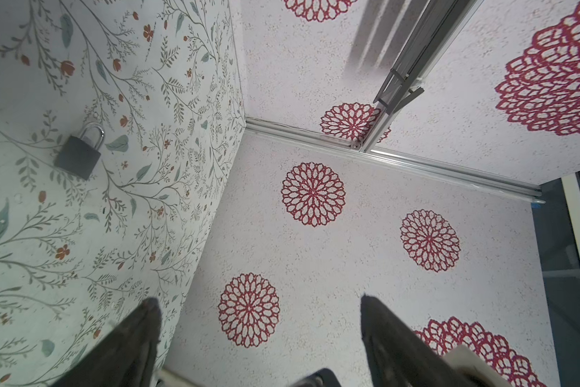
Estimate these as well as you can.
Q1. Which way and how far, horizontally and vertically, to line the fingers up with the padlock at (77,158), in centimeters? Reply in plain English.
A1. Lining the jaws up with the padlock at (77,158) requires a translation of 16.4 cm left and 0.3 cm up.

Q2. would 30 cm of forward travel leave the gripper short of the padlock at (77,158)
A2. nope

